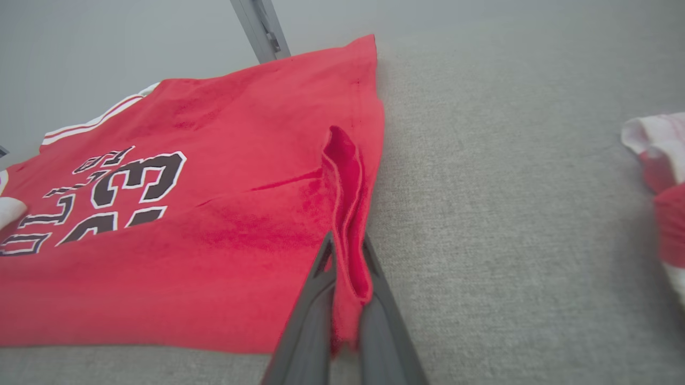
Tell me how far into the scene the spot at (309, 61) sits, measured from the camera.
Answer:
The depth is 216 mm.
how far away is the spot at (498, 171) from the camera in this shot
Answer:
It's roughly 128 mm from the lens.
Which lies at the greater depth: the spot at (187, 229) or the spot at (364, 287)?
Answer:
The spot at (187, 229) is deeper.
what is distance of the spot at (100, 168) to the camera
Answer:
Close to 214 mm.
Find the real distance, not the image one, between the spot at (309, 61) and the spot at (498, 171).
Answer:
approx 171 mm
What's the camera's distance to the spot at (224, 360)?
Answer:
107 mm or so.
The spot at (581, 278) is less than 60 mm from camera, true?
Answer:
No
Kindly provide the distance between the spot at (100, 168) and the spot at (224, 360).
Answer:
It's about 210 mm.
